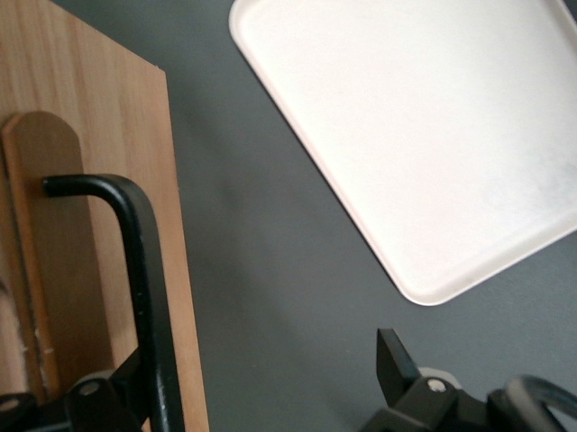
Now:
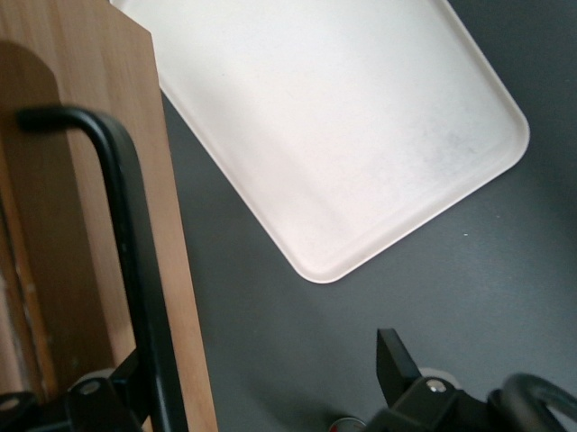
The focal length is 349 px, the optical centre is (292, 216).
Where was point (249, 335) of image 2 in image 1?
[342, 355]
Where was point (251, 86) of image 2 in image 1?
[368, 107]
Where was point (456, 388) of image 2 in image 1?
on the gripper
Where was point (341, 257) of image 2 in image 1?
[446, 280]
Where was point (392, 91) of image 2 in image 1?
[512, 119]
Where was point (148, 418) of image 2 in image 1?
on the gripper
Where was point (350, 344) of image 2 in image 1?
[447, 368]
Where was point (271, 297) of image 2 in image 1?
[370, 317]
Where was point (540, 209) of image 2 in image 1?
out of view
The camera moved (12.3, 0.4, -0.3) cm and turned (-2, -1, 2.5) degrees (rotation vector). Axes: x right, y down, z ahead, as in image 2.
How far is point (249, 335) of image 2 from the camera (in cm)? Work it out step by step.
Match in image 1: (342, 355)
Lens distortion: small
Without the rotation = (342, 355) rotated by (2, 1, -2.5) degrees = (353, 339)
Disparity in x = 353 - 249 = 104 px
Pixels from centre = 353 - 292 = 61 px
Depth = (focal length × move right - pixels from centre × move ahead) / disparity = (349 × 12.3 - 61 × (-0.3)) / 104 = (4292.7 - (-18.3)) / 104 = 4311 / 104 = 41.5 cm
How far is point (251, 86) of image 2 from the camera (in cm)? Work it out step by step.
Match in image 1: (368, 107)
Lens distortion: small
Without the rotation = (368, 107) rotated by (2, 1, -2.5) degrees = (370, 90)
Disparity in x = 370 - 251 = 119 px
Pixels from centre = 370 - 292 = 78 px
Depth = (focal length × move right - pixels from centre × move ahead) / disparity = (349 × 12.3 - 78 × (-0.3)) / 119 = (4292.7 - (-23.4)) / 119 = 4316.1 / 119 = 36.3 cm
